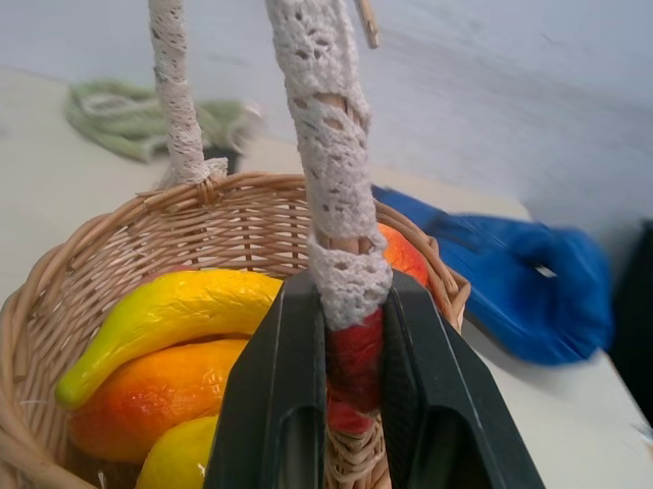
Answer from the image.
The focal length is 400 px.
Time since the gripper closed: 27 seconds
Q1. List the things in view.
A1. Basket, fruit, lace-wrapped handle, gripper jaws, blue item, green cloth-like item

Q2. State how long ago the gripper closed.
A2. The gripper closed 27 seconds ago.

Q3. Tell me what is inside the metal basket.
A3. The basket is woven wicker rather than metal, and it holds artificial-looking fruit.

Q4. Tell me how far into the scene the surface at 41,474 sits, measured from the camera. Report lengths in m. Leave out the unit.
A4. 0.12

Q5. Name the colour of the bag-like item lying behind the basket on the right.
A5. It is blue.

